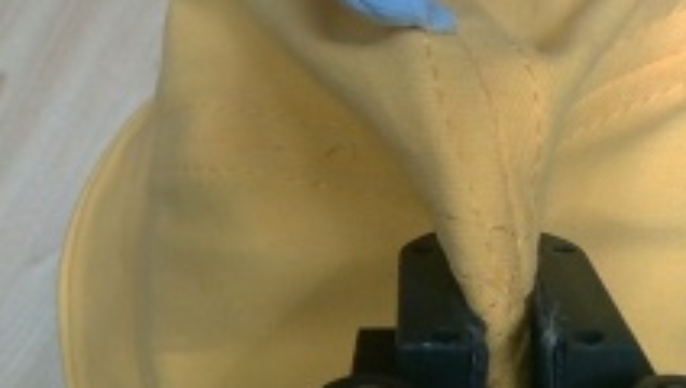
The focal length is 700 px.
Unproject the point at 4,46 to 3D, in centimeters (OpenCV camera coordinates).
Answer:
(-13.3, -5.7, 30.2)

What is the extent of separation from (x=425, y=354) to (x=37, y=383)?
0.253 meters

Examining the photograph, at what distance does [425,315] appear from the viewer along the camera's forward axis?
3.33 inches

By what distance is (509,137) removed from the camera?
0.301ft

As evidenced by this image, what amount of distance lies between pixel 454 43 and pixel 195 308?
8.9 cm

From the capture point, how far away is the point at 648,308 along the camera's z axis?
5.20 inches

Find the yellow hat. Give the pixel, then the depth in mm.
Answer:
[266,205], 139 mm

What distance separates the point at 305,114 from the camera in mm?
135

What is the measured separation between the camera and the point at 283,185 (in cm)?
13.8

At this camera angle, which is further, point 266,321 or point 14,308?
point 14,308

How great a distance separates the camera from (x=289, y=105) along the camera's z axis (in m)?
0.137

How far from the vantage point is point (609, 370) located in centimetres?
7.4

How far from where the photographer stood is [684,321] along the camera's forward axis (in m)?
0.134

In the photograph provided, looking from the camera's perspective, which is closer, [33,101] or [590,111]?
[590,111]

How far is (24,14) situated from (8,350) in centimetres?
13.4

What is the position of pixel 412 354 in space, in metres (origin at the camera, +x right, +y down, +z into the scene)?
(0.008, 0.018, 0.078)

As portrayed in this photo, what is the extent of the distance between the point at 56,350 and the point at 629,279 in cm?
23.4
